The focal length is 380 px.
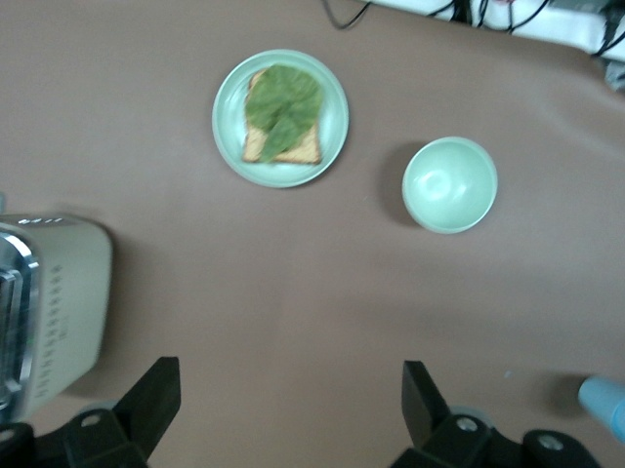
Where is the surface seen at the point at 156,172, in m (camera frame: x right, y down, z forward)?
(-0.246, -0.103, 0.585)

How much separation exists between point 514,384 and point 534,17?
587 millimetres

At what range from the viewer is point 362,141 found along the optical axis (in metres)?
0.587

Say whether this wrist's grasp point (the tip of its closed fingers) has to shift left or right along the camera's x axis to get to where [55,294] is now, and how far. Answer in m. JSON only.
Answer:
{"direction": "left", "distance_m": 0.305}

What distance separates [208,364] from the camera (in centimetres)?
61.2

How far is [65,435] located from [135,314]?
55.5 cm

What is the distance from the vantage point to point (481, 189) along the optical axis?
556 mm

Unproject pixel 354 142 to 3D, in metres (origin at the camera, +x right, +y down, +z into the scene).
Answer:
(0.061, -0.148, 0.587)

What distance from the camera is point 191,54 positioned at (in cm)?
57.1

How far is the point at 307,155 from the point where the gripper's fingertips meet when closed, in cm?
44.2

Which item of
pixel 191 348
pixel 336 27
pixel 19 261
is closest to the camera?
pixel 19 261

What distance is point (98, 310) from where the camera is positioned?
557 millimetres

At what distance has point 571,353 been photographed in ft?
2.041

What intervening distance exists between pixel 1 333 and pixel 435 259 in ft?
1.904

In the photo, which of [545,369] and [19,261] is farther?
[545,369]

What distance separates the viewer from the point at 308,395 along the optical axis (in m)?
0.619

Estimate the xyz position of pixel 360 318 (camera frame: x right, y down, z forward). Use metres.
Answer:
(0.073, 0.129, 0.610)

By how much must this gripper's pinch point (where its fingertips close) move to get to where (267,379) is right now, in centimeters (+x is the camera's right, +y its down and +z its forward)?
(-6.9, 16.9, 45.2)

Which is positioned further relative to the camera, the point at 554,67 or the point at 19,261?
the point at 554,67

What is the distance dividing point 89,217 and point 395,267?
19.26 inches

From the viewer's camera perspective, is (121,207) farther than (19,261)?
Yes

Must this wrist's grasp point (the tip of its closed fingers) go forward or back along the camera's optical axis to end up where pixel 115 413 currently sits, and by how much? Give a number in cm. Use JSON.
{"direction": "back", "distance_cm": 5.1}

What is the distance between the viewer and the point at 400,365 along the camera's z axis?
618mm

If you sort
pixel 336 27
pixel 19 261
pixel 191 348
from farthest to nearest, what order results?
pixel 191 348 → pixel 336 27 → pixel 19 261

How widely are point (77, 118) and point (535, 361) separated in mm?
828

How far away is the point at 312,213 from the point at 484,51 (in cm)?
36.6

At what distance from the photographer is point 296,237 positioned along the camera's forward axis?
598 millimetres
